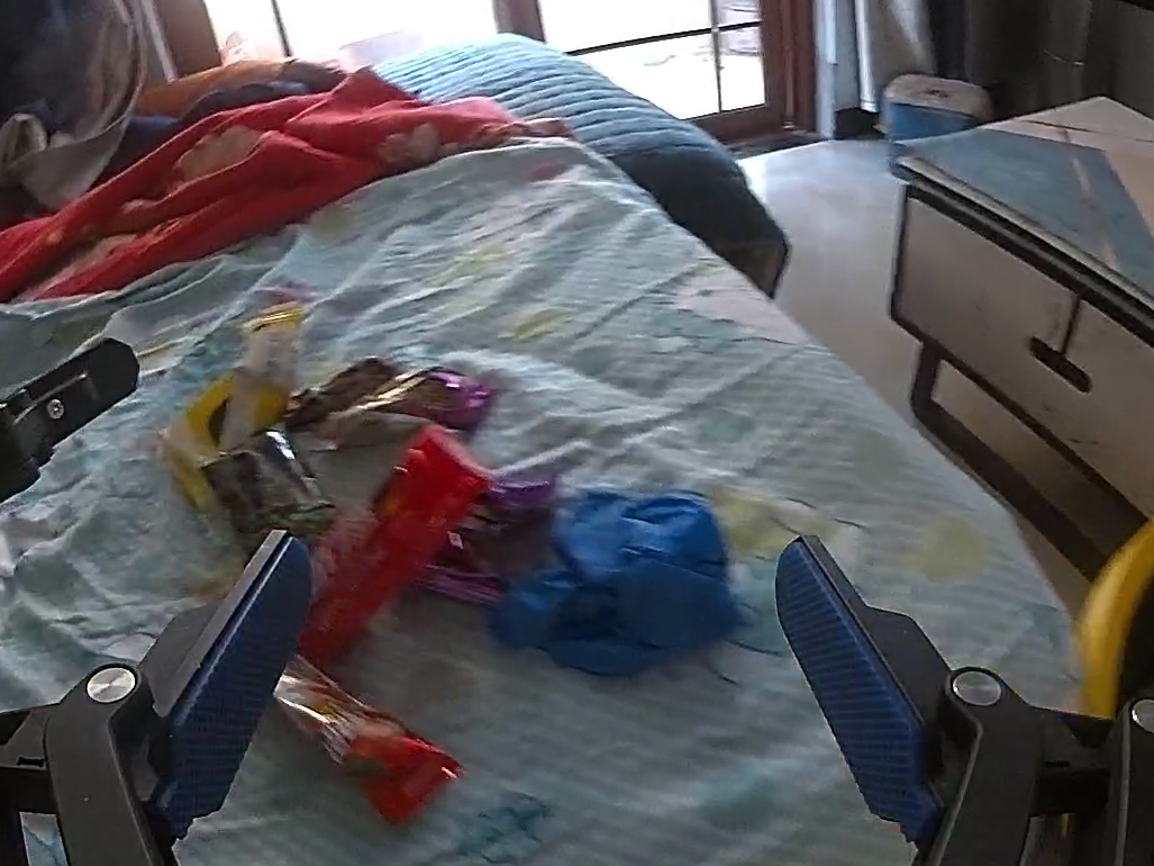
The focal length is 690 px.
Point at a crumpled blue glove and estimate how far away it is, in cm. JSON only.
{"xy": [617, 584], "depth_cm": 21.4}
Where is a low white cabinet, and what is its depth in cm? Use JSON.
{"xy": [1055, 303], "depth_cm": 64.6}
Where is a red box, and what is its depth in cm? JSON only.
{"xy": [402, 539], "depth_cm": 22.3}
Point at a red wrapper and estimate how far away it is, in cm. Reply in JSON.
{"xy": [380, 747], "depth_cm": 18.1}
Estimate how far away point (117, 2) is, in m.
0.992
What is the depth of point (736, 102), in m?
1.986
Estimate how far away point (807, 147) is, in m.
1.906
